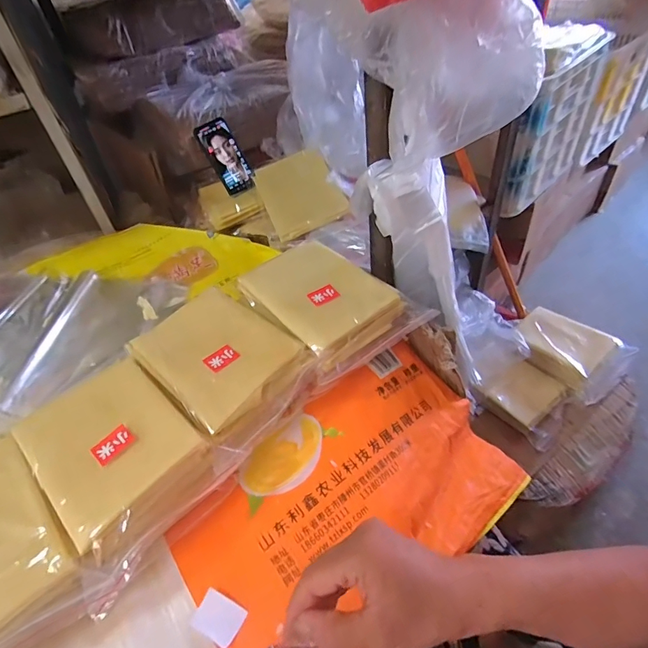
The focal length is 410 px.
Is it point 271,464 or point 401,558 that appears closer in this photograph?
point 401,558

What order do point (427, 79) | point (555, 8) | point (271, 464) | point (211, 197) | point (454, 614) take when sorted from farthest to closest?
point (555, 8), point (211, 197), point (271, 464), point (427, 79), point (454, 614)

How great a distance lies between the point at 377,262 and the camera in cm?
64.9

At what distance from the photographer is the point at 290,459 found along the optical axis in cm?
50.0

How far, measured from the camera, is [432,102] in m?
0.355

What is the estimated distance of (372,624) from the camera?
23.6 cm

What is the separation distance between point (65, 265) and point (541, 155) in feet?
3.792

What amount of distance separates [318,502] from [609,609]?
276 millimetres

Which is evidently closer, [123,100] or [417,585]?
[417,585]

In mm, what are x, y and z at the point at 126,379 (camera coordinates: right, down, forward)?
(-251, 71, 518)

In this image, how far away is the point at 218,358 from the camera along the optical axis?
52.7 centimetres

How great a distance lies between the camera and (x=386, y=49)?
1.238 ft

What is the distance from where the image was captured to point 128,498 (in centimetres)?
40.8

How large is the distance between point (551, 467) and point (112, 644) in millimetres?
844

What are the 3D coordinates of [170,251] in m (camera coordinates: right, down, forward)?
(-0.312, -0.149, 0.830)

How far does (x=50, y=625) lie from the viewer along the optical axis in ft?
1.185

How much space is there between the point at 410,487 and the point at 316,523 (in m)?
0.124

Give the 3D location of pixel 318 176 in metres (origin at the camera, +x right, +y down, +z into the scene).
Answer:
(-0.013, -0.333, 0.919)

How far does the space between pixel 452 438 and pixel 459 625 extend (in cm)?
34.2

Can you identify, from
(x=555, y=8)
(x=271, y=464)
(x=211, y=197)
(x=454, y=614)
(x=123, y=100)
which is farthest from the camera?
(x=555, y=8)

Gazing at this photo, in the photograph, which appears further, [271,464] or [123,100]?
[123,100]

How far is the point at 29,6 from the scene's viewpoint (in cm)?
100.7

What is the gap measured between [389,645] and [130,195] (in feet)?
3.559
